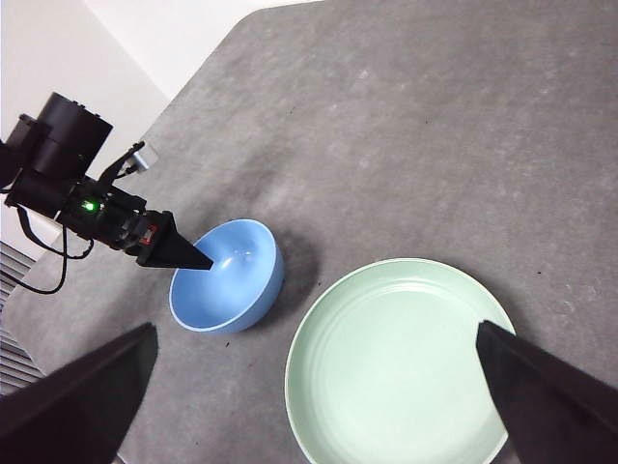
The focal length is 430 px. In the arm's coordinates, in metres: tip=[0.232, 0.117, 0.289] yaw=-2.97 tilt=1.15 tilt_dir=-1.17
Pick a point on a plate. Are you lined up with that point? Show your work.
Plate: pixel (397, 368)
Where the gripper would land if lowered vertically: below the picture
Error right in the picture ~ -0.052 m
Error up in the picture ~ 0.102 m
Picture right, in the arm's axes = (cos(yaw), sin(yaw)) = (cos(-2.97), sin(-2.97)) = (-0.985, -0.171)
Picture up, in the arm's axes = (-sin(yaw), cos(yaw)) = (0.171, -0.985)
Move = error right * picture right + error up * picture up = -0.052 * (-0.985, -0.171) + 0.102 * (0.171, -0.985) = (0.069, -0.092) m
Target = tip + move = (0.232, 0.117) + (0.069, -0.092) = (0.301, 0.025) m
Distance to move = sqrt(0.069**2 + (-0.092)**2) = 0.115 m
Lined up (within 0.02 m)? 0.115 >= 0.02, so no
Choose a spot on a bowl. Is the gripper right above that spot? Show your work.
Bowl: pixel (232, 279)
Where the gripper would land if lowered vertically: below the picture
Error right in the picture ~ -0.234 m
Error up in the picture ~ 0.242 m
Picture right, in the arm's axes = (cos(yaw), sin(yaw)) = (cos(-2.97), sin(-2.97)) = (-0.985, -0.171)
Picture up, in the arm's axes = (-sin(yaw), cos(yaw)) = (0.171, -0.985)
Move = error right * picture right + error up * picture up = -0.234 * (-0.985, -0.171) + 0.242 * (0.171, -0.985) = (0.272, -0.198) m
Target = tip + move = (0.232, 0.117) + (0.272, -0.198) = (0.504, -0.081) m
Distance to move = sqrt(0.272**2 + (-0.198)**2) = 0.336 m
Lined up (within 0.02 m)? 0.336 >= 0.02, so no
